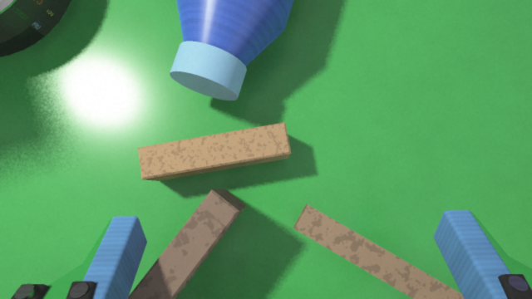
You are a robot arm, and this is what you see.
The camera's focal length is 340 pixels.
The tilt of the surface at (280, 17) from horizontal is 74°.
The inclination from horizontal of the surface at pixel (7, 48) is 90°.
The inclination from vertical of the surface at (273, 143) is 90°.
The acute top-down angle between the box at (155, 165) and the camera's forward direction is 76°.
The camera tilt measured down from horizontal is 83°.
